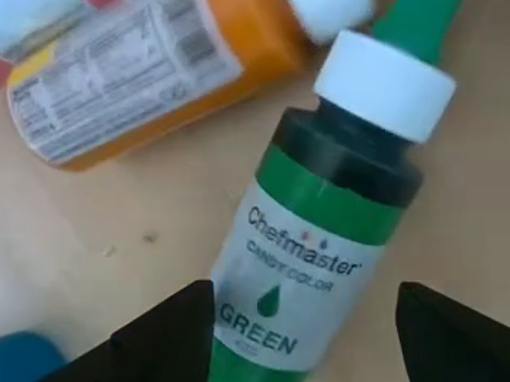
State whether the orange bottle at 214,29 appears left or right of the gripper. left
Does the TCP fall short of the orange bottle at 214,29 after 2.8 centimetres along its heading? Nope
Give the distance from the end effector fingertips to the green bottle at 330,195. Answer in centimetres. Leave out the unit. 3.1
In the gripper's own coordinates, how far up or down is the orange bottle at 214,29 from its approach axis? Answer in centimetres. up: 6.0
